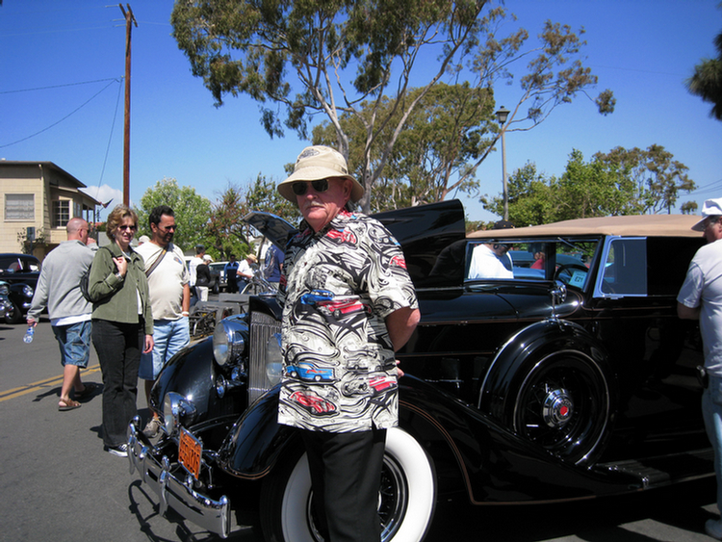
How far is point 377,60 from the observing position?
14281 mm

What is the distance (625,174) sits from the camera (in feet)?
113

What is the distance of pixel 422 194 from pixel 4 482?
22.7 m

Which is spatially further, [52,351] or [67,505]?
[52,351]

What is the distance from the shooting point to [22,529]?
2.71m

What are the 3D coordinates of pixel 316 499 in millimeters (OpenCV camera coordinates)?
(-158, 804, 1758)

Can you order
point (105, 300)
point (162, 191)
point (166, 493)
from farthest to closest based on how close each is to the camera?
point (162, 191) → point (105, 300) → point (166, 493)

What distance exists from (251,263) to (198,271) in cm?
156

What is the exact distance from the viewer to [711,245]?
2684mm

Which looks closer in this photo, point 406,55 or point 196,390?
point 196,390

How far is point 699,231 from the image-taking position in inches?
124

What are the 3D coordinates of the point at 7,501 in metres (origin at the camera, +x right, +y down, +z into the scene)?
(-2.17, 1.41, 3.06)

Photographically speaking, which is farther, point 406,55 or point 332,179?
point 406,55

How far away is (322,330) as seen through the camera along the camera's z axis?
1613 mm

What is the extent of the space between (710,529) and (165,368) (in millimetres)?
3239

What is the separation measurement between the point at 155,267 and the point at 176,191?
45.8 m

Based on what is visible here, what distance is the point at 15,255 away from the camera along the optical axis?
1264 cm

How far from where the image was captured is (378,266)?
1.64 m

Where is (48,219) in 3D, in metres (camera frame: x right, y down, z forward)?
(-18.31, -3.05, 29.25)

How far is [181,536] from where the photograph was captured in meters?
2.66

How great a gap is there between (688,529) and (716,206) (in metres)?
1.81

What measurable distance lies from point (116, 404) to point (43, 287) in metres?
1.84

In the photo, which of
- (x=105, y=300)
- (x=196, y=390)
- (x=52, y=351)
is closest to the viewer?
(x=196, y=390)
